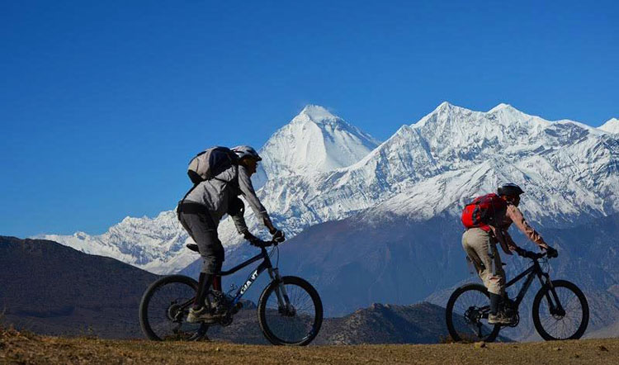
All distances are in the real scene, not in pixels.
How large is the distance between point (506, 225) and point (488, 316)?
209cm

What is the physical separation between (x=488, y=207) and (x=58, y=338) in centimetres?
964

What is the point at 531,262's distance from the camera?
65.2 ft

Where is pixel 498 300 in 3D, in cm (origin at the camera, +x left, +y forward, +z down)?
(-418, 1959, 259)

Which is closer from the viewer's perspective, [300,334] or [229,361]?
[229,361]

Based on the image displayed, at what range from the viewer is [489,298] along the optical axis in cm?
1986

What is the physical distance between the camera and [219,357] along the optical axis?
14773mm

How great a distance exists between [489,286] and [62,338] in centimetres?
929

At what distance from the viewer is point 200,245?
16719mm

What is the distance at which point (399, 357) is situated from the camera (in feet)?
55.8

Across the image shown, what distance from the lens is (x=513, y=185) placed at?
19.5 meters

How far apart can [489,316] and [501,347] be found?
0.91m

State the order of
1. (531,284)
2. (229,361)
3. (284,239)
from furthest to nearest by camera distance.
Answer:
1. (531,284)
2. (284,239)
3. (229,361)

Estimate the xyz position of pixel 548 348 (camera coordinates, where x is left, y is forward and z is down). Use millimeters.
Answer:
(-5090, 18922, 3543)

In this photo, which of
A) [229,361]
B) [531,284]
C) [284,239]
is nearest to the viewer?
[229,361]

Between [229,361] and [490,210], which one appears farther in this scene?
[490,210]

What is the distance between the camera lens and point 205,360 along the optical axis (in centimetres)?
1434

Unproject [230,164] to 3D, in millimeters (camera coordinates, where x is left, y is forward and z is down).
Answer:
(1507, 16984, -339)

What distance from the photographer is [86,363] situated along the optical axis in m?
13.0

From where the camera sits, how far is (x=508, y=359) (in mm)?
17438

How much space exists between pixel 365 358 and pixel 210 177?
14.6 ft

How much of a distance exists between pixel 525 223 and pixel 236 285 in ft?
22.4

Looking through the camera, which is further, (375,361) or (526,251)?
(526,251)
